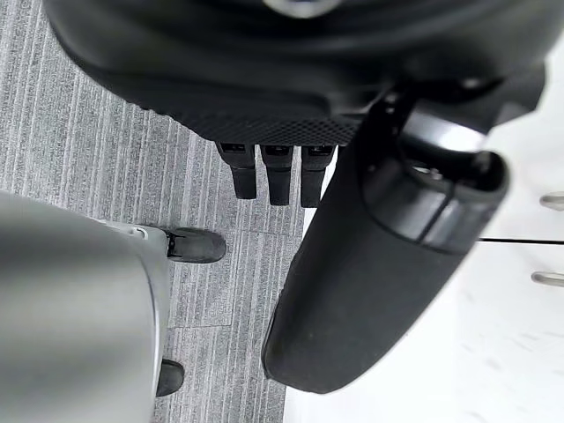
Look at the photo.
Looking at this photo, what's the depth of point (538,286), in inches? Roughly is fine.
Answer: 9 inches.
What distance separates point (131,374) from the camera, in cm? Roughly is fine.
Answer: 14 centimeters.
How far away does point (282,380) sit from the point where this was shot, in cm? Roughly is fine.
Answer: 7 centimeters.
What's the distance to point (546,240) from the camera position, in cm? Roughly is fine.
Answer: 21 centimeters.
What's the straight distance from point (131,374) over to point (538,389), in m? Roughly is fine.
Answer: 0.30 meters.
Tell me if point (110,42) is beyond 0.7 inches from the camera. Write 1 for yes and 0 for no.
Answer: 1
